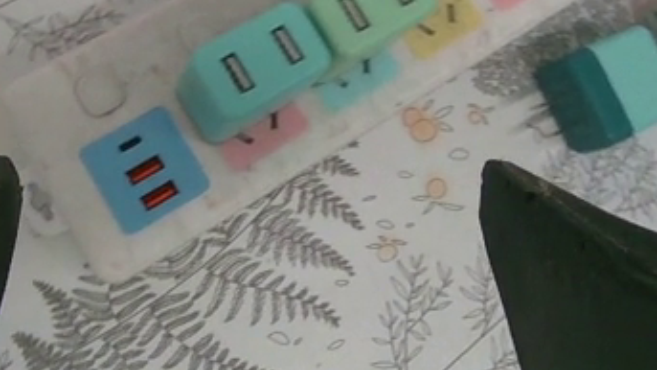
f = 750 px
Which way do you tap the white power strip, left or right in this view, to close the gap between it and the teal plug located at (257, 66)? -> right
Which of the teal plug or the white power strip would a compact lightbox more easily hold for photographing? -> the teal plug
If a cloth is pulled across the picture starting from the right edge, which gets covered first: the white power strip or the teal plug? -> the teal plug
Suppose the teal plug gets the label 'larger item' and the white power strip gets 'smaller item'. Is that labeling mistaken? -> yes
